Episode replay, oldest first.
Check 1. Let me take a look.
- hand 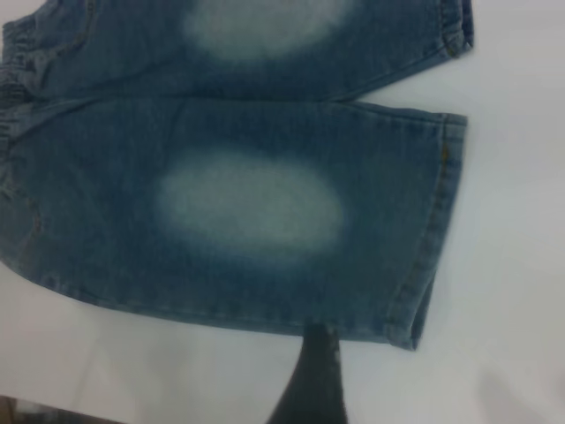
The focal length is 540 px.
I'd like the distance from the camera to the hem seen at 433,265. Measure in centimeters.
40.8 centimeters

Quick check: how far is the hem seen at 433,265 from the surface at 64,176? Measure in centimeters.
37.7 centimeters

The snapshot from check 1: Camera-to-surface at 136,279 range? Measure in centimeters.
49.5 centimeters

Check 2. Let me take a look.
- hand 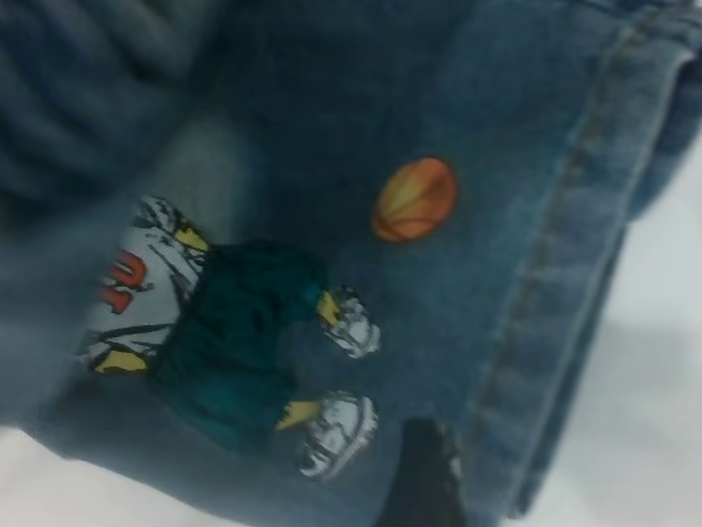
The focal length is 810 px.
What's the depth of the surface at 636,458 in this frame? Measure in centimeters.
25.2 centimeters

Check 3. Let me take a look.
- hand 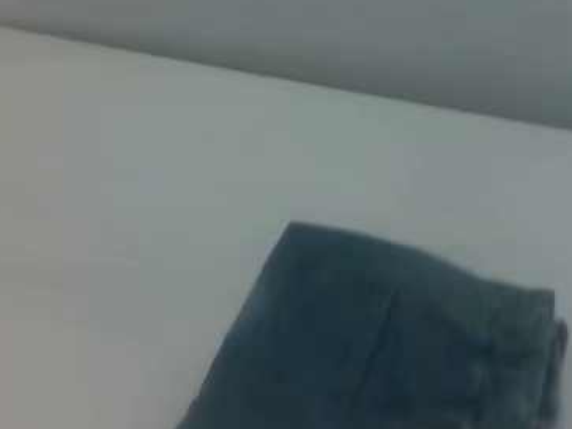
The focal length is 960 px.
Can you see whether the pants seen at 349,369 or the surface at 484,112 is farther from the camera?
The surface at 484,112

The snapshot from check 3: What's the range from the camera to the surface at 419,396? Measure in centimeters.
67.2 centimeters

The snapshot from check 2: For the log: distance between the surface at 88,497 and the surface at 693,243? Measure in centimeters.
23.9 centimeters

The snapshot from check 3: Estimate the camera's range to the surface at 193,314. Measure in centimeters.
80.0 centimeters

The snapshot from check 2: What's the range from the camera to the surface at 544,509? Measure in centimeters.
26.1 centimeters

